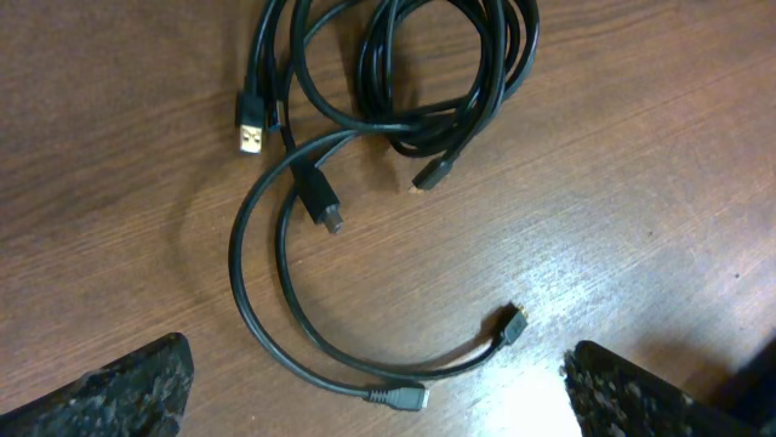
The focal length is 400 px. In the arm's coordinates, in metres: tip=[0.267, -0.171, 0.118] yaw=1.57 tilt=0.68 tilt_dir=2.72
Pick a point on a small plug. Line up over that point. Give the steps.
Small plug: pixel (249, 119)
Where the gripper would land: (312, 315)
Gap right in the picture ≈ -0.039 m
Gap up in the picture ≈ 0.101 m
Picture right, in the arm's axes = (cos(yaw), sin(yaw)) = (cos(1.57), sin(1.57)) = (0.001, 1.000)
Picture up, in the arm's axes = (-sin(yaw), cos(yaw)) = (-1.000, 0.001)
Move = gap right * picture right + gap up * picture up = -0.039 * (0.001, 1.000) + 0.101 * (-1.000, 0.001) = (-0.101, -0.039) m
New position = tip + move = (0.267, -0.171) + (-0.101, -0.039) = (0.166, -0.210) m
Distance to move = sqrt((-0.101)^2 + (-0.039)^2) = 0.108 m
Lined up to begin with (within 0.02 m)? 0.108 >= 0.02, so no
